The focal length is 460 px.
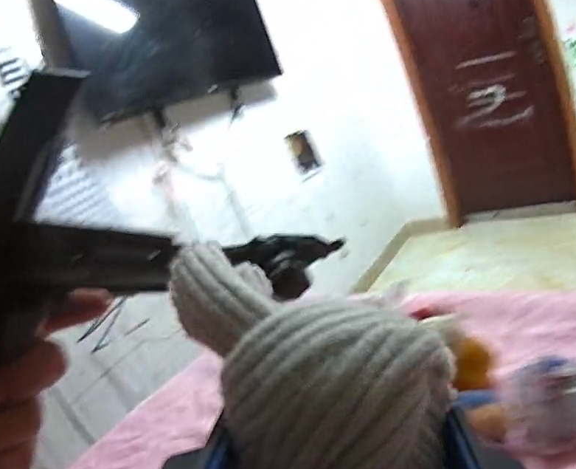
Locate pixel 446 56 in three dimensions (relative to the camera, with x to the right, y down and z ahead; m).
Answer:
(0.862, -1.047, 2.350)

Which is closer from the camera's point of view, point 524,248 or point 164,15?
point 164,15

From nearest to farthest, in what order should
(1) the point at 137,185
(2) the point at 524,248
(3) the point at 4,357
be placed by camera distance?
(3) the point at 4,357 → (1) the point at 137,185 → (2) the point at 524,248

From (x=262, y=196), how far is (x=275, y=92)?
19.74 inches

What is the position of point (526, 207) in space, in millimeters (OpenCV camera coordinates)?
(1391, -198, 2418)

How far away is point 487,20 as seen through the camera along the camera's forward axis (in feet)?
7.08

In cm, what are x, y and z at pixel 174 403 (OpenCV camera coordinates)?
(-11.3, 15.8, 40.8)

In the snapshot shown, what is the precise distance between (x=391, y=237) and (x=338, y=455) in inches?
103.35

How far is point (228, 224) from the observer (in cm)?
159.2

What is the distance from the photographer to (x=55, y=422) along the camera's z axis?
3.181 ft

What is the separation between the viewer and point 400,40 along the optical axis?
7.816 ft

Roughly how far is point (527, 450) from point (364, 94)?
8.604ft

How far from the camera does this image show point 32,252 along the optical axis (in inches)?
6.16

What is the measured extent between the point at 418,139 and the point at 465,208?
513 mm

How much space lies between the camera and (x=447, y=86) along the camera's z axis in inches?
95.01

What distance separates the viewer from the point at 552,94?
2109 millimetres

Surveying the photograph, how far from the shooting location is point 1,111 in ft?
3.19

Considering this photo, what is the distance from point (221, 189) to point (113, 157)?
43.8 cm

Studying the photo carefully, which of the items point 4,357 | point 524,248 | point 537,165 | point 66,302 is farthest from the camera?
point 537,165

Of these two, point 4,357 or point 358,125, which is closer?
point 4,357

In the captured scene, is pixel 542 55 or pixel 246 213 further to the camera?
pixel 542 55

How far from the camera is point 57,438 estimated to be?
95.9 cm

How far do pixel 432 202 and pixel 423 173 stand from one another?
7.68 inches
